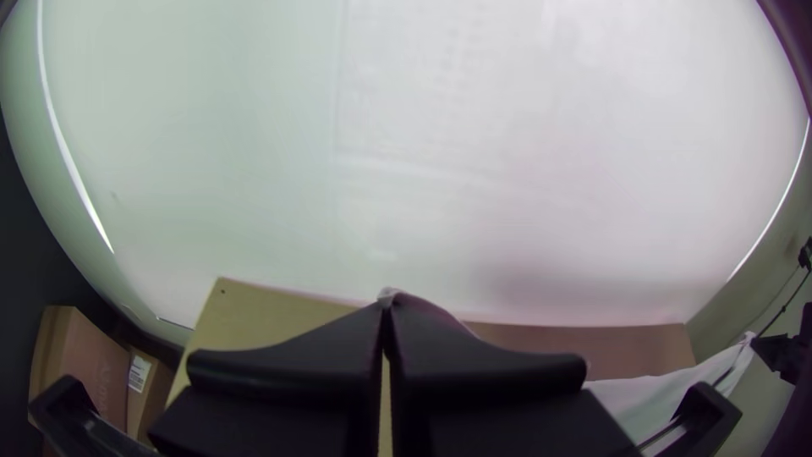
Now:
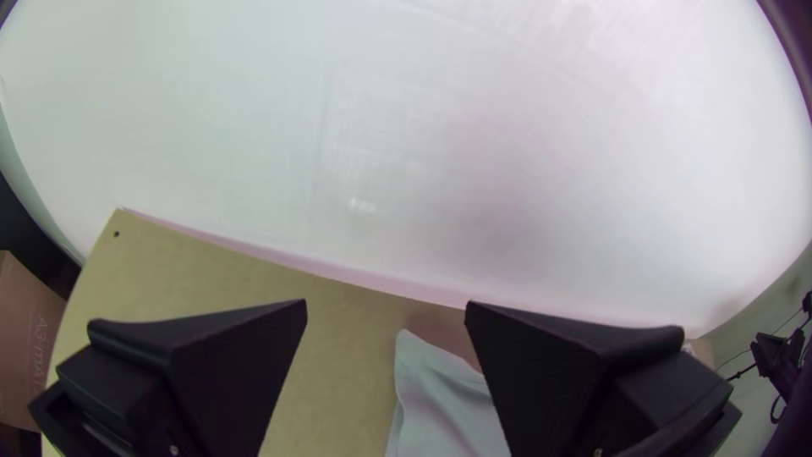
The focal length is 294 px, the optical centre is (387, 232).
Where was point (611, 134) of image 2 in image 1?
[460, 224]
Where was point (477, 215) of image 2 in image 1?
[411, 267]
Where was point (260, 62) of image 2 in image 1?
[310, 219]
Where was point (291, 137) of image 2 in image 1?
[326, 245]
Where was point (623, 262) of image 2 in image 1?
[517, 280]
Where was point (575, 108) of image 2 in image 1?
[435, 220]
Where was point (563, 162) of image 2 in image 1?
[440, 240]
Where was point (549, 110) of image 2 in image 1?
[423, 223]
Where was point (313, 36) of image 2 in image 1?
[329, 212]
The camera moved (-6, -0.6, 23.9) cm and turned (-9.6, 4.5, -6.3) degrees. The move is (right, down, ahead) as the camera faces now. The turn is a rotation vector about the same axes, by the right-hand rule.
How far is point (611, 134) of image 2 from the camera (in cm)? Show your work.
Match in image 1: (460, 224)
Lens distortion: too large to triangulate
Depth by eye ≈ 12.3 cm
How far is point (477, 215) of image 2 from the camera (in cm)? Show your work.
Match in image 1: (411, 267)
Lens distortion: small
With the camera's turn undone = (411, 267) rotated by (9.6, -4.5, 6.3) degrees = (387, 219)
Shift in x = 387 - 477 = -90 px
Pixels from centre = 387 - 387 = 0 px
Depth = (focal length × move right - pixels from centre × move ahead) / shift = (294 × (-6) - 0 × 23.9) / (-90) = (-1764 - 0) / (-90) = -1764 / (-90) = 19.6 cm
